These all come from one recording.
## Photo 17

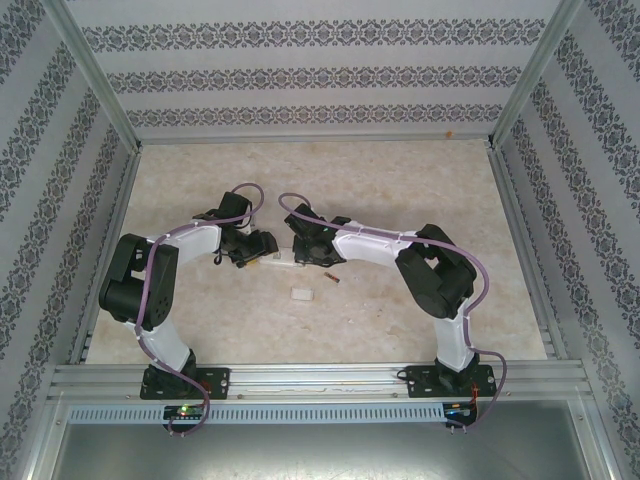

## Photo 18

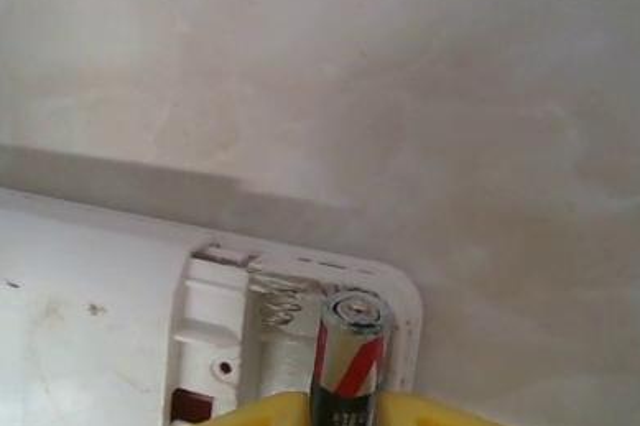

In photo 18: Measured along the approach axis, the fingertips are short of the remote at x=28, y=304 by 0.8 inches.
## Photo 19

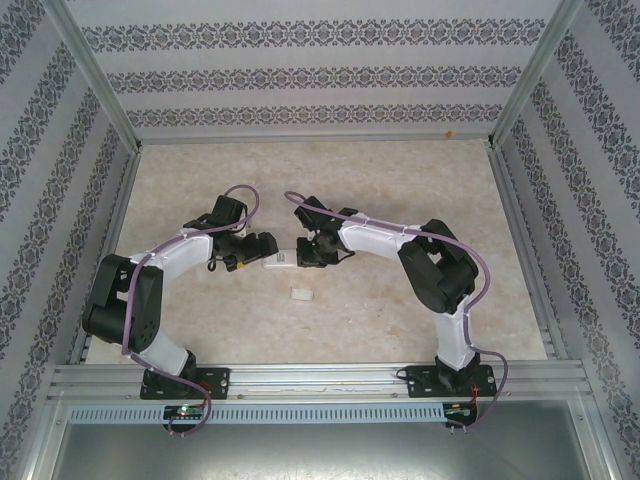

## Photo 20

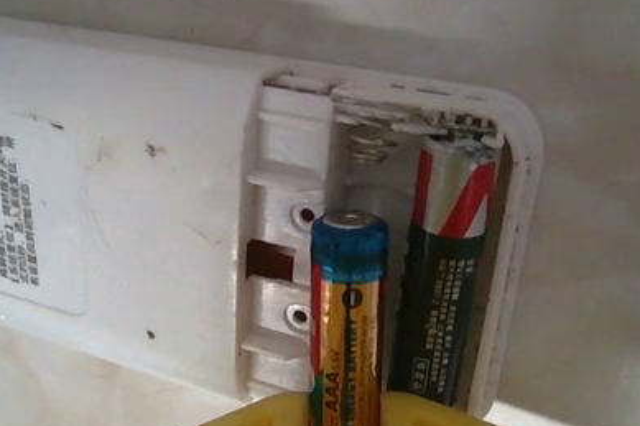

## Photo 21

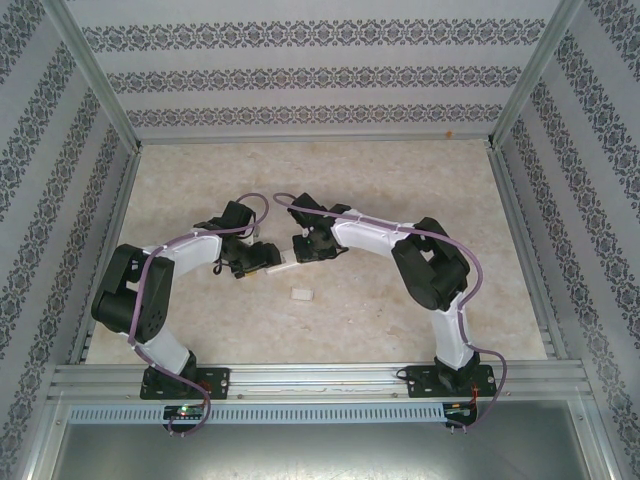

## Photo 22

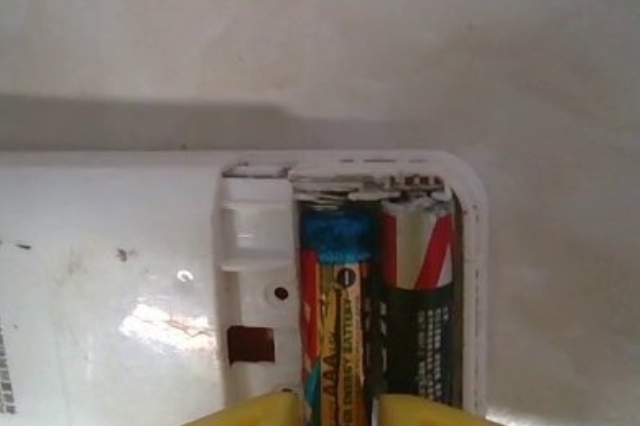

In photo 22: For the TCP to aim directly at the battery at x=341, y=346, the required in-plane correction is 0.0 inches left and 0.5 inches up.
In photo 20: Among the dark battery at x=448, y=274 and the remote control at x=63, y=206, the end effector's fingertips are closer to the dark battery.
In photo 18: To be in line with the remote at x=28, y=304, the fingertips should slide 2.1 inches left.
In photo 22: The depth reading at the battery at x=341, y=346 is 3.5 inches.
